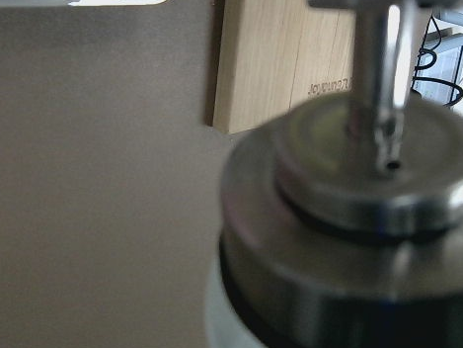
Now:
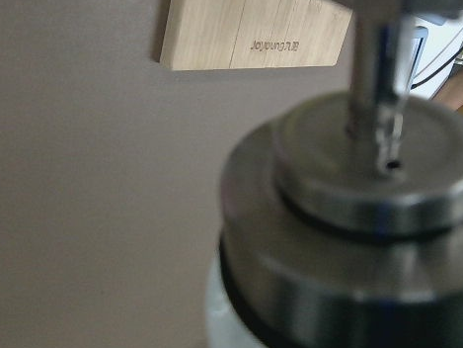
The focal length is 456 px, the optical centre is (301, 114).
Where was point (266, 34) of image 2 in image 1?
[322, 74]
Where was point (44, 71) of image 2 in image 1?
[89, 161]
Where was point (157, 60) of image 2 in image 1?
[210, 125]
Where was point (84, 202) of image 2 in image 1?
[143, 295]
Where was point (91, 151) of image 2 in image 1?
[146, 239]
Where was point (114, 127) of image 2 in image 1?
[169, 206]
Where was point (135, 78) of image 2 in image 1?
[188, 148]
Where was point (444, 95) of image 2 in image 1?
out of view
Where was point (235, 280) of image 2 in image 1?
on the gripper
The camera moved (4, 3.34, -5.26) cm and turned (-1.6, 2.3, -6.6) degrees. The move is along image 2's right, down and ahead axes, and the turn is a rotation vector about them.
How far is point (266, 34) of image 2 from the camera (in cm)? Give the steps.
Same point in image 1: (322, 74)
Lens distortion: small
Without the rotation = (322, 74) rotated by (1.6, -2.3, 6.6) degrees = (309, 63)
Disparity in x = 309 - 266 = 43 px
Pixels from centre = 309 - 301 = 8 px
Depth = (focal length * move right - pixels from centre * move ahead) / disparity = (456 * 4 - 8 * (-5.26)) / 43 = (1824 - (-42.08)) / 43 = 1866.08 / 43 = 43.4 cm
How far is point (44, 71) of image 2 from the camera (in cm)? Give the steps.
Same point in image 1: (89, 161)
Lens distortion: small
Without the rotation = (89, 161) rotated by (1.6, -2.3, 6.6) degrees = (63, 123)
Disparity in y = 123 - 71 = 52 px
Pixels from centre = 123 - 114 = 9 px
Depth = (focal length * move down - pixels from centre * move ahead) / disparity = (456 * 3.34 - 9 * (-5.26)) / 52 = (1523.04 - (-47.34)) / 52 = 1570.38 / 52 = 30.2 cm
